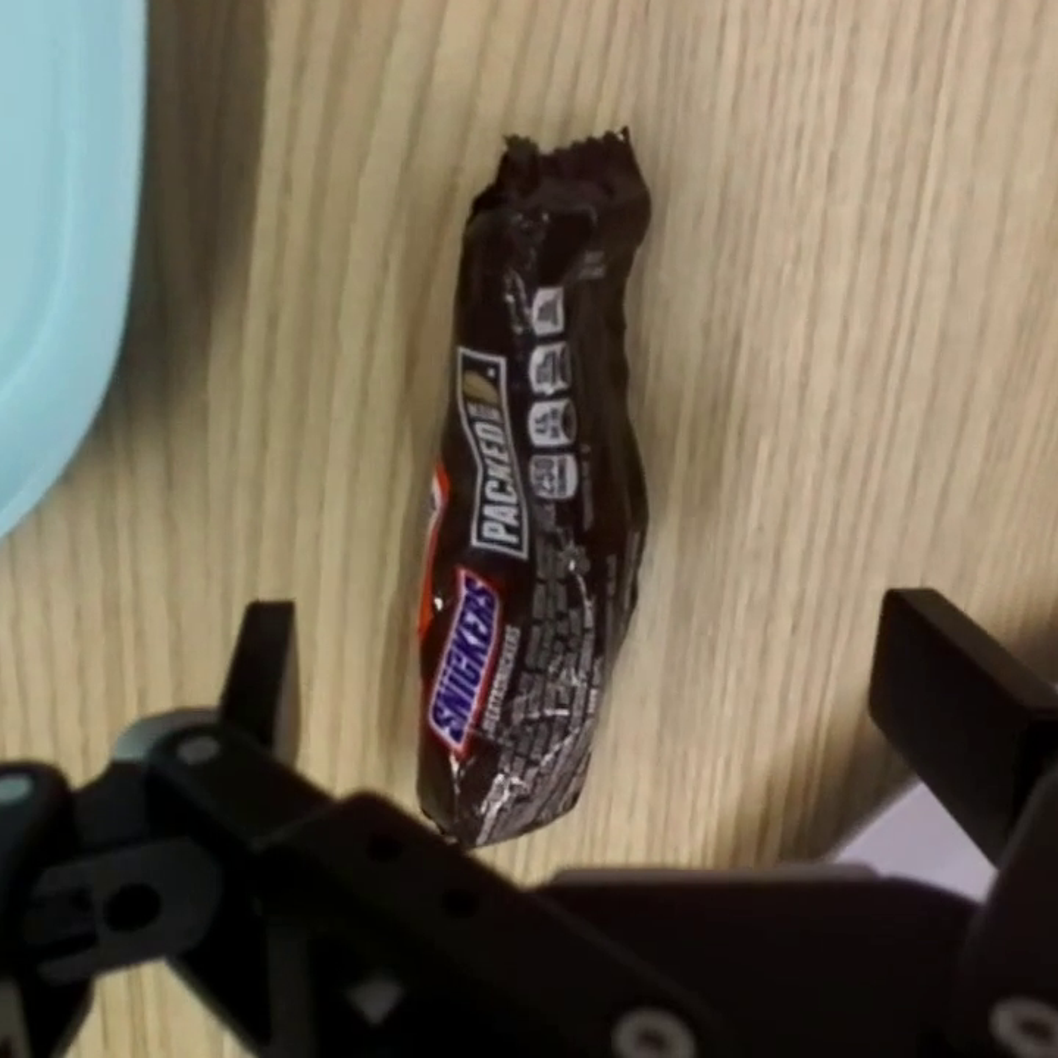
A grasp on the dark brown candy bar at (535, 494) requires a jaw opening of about 1.4 in.
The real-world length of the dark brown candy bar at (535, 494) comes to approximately 4.7 in.
